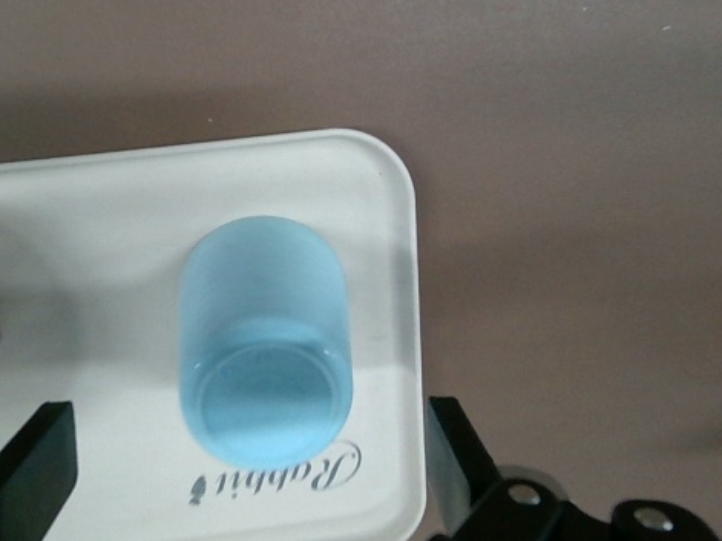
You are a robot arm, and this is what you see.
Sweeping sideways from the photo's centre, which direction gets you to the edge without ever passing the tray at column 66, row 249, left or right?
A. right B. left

A

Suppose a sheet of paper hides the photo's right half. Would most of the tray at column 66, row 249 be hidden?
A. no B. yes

A

